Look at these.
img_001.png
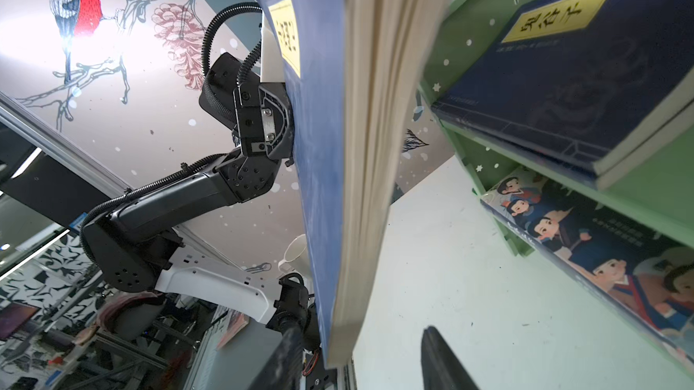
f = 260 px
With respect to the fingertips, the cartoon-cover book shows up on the right side of the frame.
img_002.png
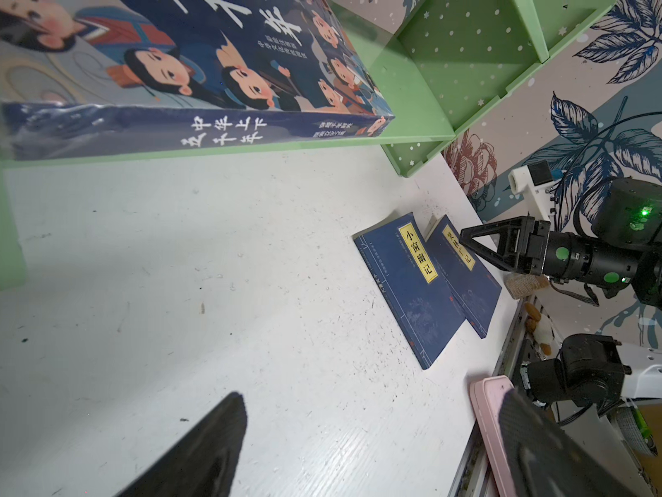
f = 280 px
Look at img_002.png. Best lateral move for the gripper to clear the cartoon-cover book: right.
